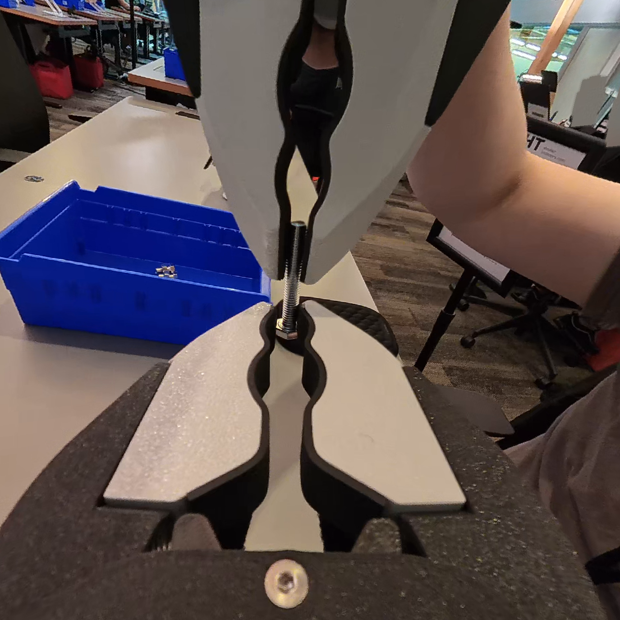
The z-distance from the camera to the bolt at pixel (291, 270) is 12.2 centimeters.
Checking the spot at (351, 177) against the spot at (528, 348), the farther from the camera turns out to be the spot at (528, 348).
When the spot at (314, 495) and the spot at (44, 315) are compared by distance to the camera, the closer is the spot at (314, 495).
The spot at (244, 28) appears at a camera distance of 9.4 centimeters.
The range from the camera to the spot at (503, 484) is 6.8 centimeters.
